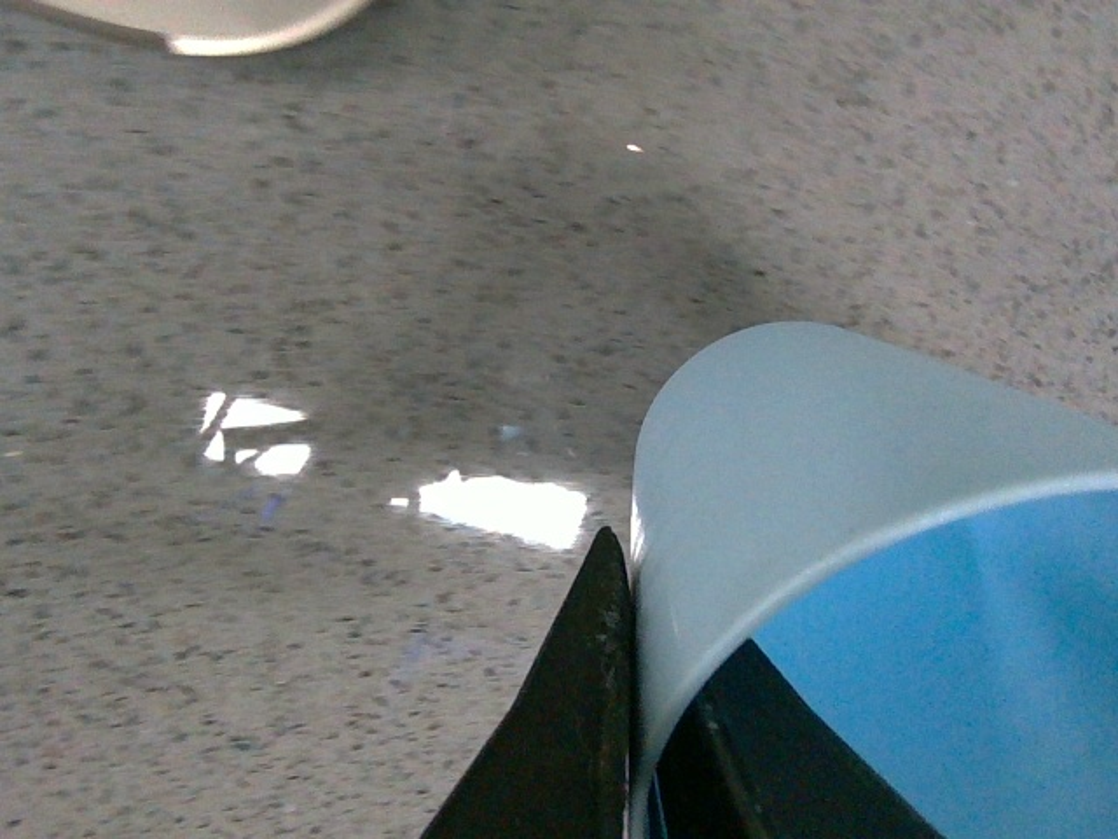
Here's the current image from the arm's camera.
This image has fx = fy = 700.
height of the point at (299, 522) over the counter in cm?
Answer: 0.0 centimeters
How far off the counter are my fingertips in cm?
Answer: 7.3 centimeters
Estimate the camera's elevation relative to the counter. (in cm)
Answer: 16.4 centimeters
